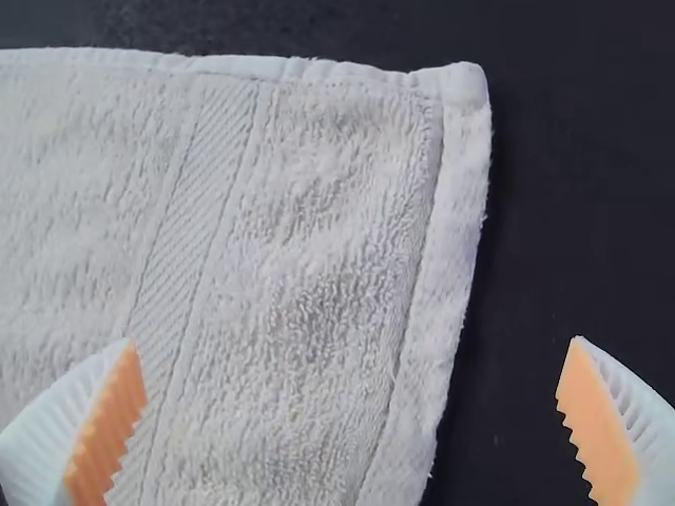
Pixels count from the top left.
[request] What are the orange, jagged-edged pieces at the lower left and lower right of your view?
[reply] Your gripper's finger pads
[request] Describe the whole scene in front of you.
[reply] A whitish terry towel lies on a dark, nearly black surface, with one of its corners near the top of the view. A flat woven band runs across the towel near its hemmed end. Two pale gripper fingers with orange, ridged inner faces reach in from the lower left and lower right.
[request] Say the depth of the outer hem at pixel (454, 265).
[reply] 150 mm.
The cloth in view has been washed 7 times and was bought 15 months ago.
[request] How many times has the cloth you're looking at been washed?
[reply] It has been washed 7 times.
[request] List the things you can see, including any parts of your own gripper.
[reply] A towel, a dark surface, two gripper fingers
